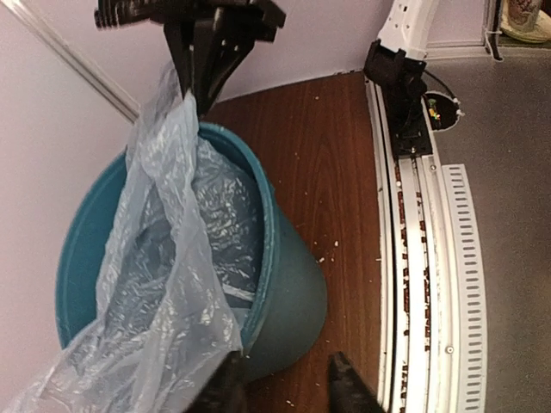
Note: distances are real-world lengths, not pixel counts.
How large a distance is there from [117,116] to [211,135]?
0.744 metres

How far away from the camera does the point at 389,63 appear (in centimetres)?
35.3

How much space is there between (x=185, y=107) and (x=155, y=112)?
48mm

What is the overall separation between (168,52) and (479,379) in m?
0.896

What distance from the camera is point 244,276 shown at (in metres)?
0.217

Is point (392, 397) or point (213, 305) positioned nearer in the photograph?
point (213, 305)

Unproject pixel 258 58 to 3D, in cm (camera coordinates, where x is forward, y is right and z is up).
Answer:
(61.7, -5.7, 37.2)

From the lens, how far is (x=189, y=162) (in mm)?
194

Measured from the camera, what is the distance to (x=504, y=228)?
0.338 metres

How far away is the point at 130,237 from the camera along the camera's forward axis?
0.207 meters

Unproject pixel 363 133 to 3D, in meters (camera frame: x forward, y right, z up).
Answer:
(0.496, 0.146, 0.147)

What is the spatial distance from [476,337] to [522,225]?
0.177 m

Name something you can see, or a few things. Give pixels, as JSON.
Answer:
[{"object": "bag", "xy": [164, 292]}]

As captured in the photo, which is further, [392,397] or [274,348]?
[392,397]

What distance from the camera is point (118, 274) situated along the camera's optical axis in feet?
0.652

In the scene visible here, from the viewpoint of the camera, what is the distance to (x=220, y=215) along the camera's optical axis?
22.3cm

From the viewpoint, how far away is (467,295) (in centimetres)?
32.9

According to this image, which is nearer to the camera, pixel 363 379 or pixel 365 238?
pixel 363 379
